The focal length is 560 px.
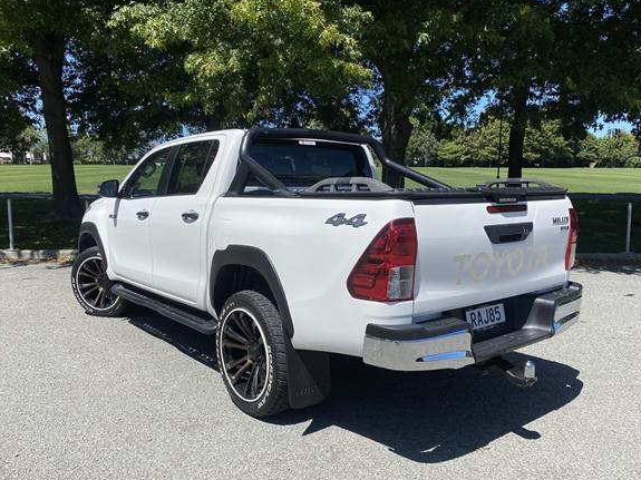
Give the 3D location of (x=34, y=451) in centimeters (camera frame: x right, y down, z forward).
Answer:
(-168, 124, 329)

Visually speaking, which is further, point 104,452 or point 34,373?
point 34,373

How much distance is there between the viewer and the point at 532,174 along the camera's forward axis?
6041 cm

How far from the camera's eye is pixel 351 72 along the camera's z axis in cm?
772

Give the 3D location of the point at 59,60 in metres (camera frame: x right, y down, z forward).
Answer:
(-6.39, -4.40, 13.71)

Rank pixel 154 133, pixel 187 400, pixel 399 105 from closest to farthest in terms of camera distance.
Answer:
1. pixel 187 400
2. pixel 399 105
3. pixel 154 133

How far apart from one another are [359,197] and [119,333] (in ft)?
11.7

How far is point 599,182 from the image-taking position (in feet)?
156

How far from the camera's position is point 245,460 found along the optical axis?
322 centimetres

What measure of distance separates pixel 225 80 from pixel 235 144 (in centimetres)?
445

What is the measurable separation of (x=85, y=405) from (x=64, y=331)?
6.67 ft

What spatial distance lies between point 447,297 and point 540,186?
4.42 feet

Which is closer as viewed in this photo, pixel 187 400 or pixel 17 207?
pixel 187 400

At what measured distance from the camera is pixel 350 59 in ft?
27.2

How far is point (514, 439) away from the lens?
352 centimetres

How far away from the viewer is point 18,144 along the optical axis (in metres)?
19.3

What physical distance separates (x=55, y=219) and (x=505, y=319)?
44.9 ft

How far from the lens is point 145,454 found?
3.27m

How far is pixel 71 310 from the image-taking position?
6555 millimetres

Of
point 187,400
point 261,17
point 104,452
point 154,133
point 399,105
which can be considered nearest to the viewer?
point 104,452

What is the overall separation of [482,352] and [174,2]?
7.42 meters

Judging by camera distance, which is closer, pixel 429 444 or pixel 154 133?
pixel 429 444

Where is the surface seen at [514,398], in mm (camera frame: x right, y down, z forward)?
(1432, 1168, 4191)
